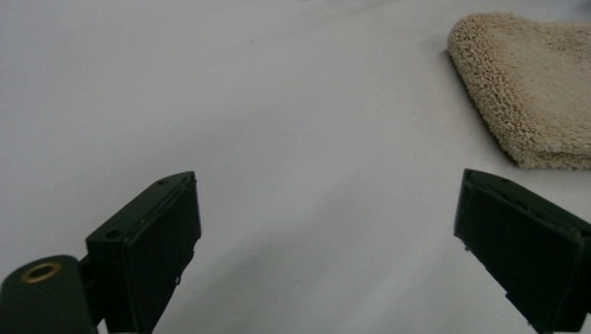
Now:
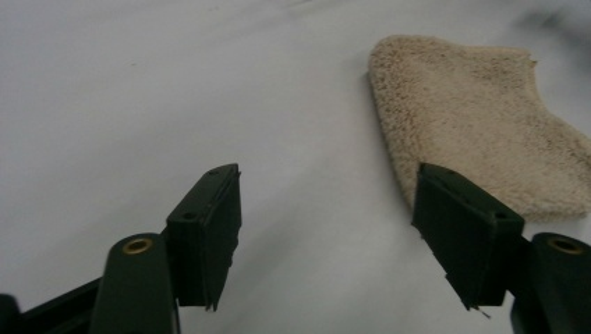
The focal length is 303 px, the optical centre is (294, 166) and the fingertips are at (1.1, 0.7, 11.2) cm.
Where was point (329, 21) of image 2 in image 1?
[403, 10]
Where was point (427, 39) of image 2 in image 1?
[506, 15]
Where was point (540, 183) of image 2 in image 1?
out of view
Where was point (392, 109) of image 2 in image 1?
[481, 72]
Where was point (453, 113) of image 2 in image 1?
[538, 73]
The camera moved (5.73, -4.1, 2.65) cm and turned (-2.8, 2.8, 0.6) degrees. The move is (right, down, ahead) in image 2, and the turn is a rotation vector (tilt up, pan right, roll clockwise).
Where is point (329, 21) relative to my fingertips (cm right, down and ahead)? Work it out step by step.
Match in image 1: (403, 10)
Lens distortion: small
With the camera's turn undone = (403, 10) rotated by (2.8, -2.8, -0.6) degrees = (387, -8)
Parallax in x = 387 - 329 = 58 px
Pixels from centre = 387 - 294 = 93 px
Depth = (focal length × move right - pixels from centre × move ahead) / parallax = (303 × 5.73 - 93 × 2.65) / 58 = (1736.19 - 246.45) / 58 = 1489.74 / 58 = 25.7 cm
Right of the camera = (x - centre x) × depth / focal length = (329 - 294) × 25.7 / 303 = 3.0 cm
Down from the camera = (y - centre y) × depth / focal length = (21 - 166) × 25.7 / 303 = -12.3 cm
From the fingertips = (right, down, depth) - fingertips = (3.0, -12.3, 25.7) - (1.1, 0.7, 11.2) = (1.9, -13.0, 14.5) cm
Between the fingers? no
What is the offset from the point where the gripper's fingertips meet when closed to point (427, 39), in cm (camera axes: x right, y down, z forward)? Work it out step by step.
Match in image 1: (506, 15)
Lens distortion: small
With the camera's turn undone = (506, 15) rotated by (2.8, -2.8, -0.6) degrees = (488, -1)
Parallax in x = 488 - 427 = 61 px
Pixels from centre = 488 - 294 = 194 px
Depth = (focal length × move right - pixels from centre × move ahead) / parallax = (303 × 5.73 - 194 × 2.65) / 61 = (1736.19 - 514.1) / 61 = 1222.09 / 61 = 20.0 cm
Right of the camera = (x - centre x) × depth / focal length = (427 - 294) × 20.0 / 303 = 8.8 cm
Down from the camera = (y - centre y) × depth / focal length = (39 - 166) × 20.0 / 303 = -8.4 cm
From the fingertips = (right, down, depth) - fingertips = (8.8, -8.4, 20.0) - (1.1, 0.7, 11.2) = (7.7, -9.1, 8.8) cm
Between the fingers? no
